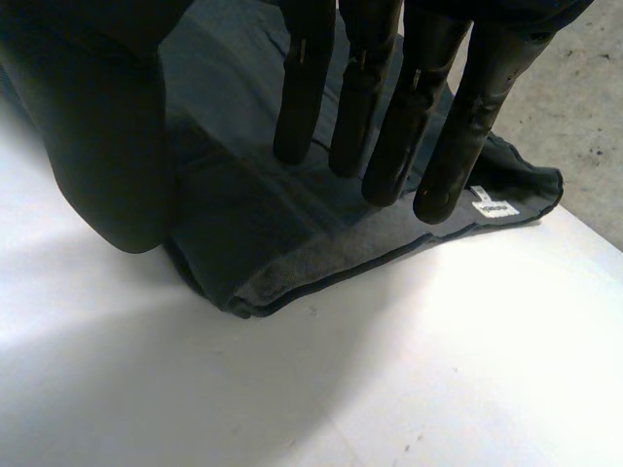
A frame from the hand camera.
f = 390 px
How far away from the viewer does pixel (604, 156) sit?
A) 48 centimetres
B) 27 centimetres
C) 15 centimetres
A
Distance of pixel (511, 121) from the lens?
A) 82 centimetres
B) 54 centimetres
B
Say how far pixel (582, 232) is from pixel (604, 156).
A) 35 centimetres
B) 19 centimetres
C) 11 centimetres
C
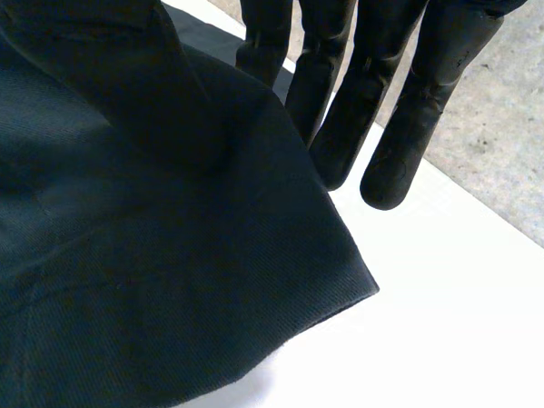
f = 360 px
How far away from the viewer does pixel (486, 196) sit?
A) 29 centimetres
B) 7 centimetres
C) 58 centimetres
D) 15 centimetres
C
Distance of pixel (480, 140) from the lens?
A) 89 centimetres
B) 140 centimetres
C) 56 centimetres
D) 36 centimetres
C
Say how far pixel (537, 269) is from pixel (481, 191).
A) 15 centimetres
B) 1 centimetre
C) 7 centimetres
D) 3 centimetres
A
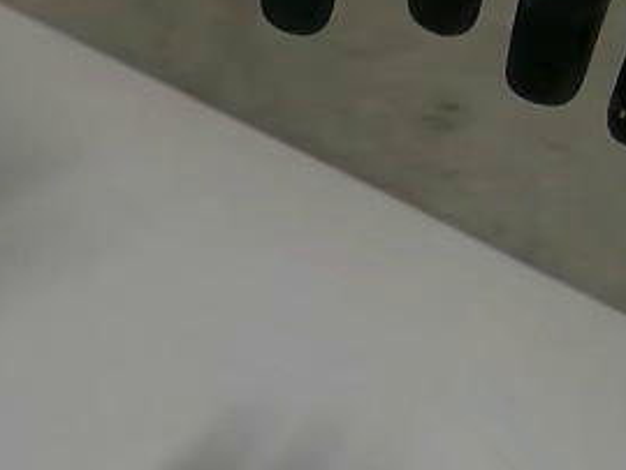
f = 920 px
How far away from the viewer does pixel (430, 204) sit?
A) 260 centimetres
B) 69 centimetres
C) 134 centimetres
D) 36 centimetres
B
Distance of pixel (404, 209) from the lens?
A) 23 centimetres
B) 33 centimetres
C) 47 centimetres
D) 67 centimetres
D
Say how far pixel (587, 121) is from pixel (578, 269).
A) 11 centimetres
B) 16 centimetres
A
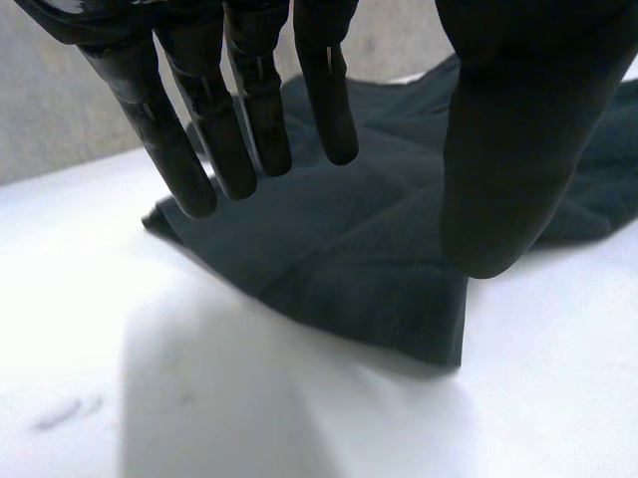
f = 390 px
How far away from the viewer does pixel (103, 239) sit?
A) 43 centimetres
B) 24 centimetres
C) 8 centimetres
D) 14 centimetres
A
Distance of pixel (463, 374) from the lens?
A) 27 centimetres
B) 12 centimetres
A
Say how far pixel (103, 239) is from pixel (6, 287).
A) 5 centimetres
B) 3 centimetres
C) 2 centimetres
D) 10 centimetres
D
